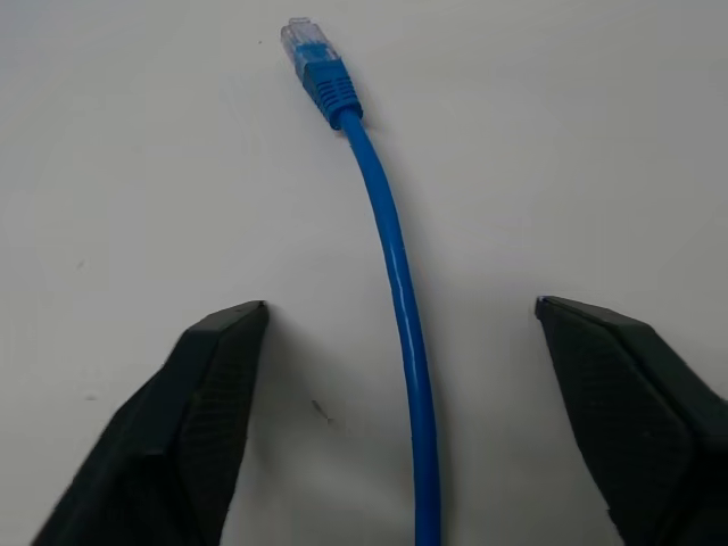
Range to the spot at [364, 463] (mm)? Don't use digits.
ninety-one millimetres
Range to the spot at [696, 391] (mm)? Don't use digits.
sixty-one millimetres
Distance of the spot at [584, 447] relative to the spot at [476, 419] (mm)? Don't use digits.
twenty-one millimetres
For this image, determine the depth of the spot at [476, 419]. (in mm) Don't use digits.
ninety-three millimetres
